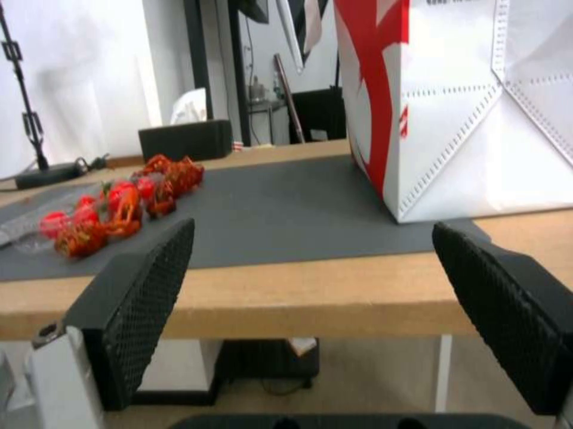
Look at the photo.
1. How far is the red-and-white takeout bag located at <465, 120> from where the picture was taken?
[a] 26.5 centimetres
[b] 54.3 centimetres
[a]
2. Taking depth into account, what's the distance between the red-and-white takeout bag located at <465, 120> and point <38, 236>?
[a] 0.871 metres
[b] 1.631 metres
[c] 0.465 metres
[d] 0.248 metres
[c]
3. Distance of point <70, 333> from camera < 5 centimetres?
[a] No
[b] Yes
[a]
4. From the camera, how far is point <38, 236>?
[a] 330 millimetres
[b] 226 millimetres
[a]
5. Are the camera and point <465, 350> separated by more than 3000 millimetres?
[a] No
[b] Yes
[a]
